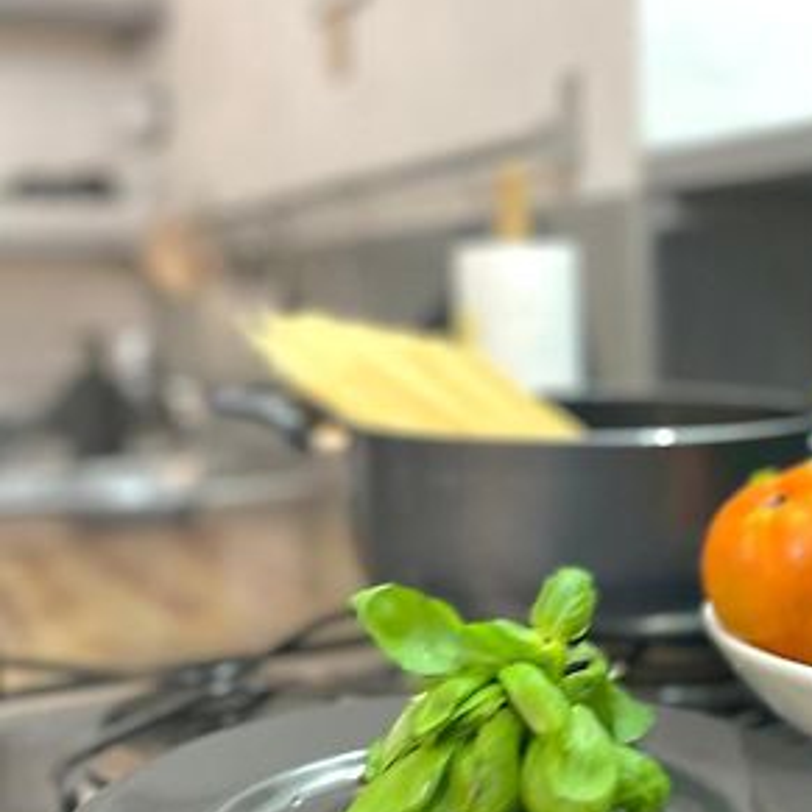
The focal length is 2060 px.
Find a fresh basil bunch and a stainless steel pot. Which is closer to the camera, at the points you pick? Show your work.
Fresh basil bunch: at (503, 726), depth: about 74.3 cm
Stainless steel pot: at (559, 498), depth: about 96.8 cm
Compare the depths: 74.3 < 96.8
Answer: fresh basil bunch
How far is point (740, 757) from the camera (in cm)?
81.4
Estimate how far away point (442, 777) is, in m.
0.751
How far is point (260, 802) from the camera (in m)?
0.784
